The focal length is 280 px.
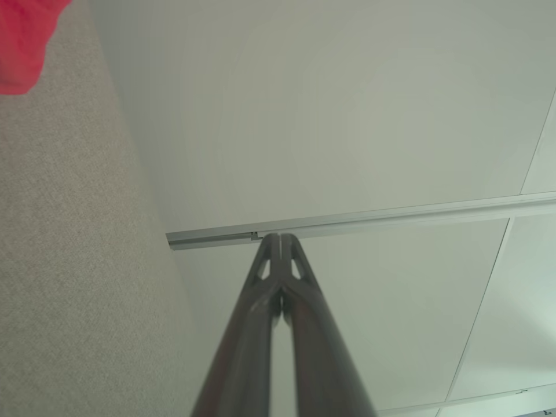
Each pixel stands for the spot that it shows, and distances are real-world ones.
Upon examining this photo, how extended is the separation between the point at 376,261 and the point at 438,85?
498 mm

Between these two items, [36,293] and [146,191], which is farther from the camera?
[146,191]

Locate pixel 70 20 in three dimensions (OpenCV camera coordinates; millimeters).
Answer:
(-187, -169, 254)

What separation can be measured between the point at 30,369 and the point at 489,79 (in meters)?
0.891

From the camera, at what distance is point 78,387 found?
19.8 cm

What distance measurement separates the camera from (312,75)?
0.606 metres

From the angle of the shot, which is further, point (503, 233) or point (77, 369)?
point (503, 233)

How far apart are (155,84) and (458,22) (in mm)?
641

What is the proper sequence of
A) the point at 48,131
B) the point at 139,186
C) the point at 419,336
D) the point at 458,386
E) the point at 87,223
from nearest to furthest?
the point at 48,131 → the point at 87,223 → the point at 139,186 → the point at 419,336 → the point at 458,386

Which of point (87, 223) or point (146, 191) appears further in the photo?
point (146, 191)

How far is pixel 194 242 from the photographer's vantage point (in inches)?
30.46

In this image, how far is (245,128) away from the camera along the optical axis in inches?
25.31

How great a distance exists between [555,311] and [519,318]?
17.0 cm

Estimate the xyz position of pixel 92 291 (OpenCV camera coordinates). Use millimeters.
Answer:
(-153, 69, 230)

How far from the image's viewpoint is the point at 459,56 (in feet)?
1.997

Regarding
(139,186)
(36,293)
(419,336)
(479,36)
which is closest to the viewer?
(36,293)

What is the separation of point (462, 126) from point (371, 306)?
23.89 inches

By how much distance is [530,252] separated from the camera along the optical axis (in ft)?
2.920

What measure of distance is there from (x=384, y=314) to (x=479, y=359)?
611 mm

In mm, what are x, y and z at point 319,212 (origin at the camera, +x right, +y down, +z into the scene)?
(112, 11, 766)

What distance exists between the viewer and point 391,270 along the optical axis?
0.872 m

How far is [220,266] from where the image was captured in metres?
0.815

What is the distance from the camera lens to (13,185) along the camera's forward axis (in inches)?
6.70
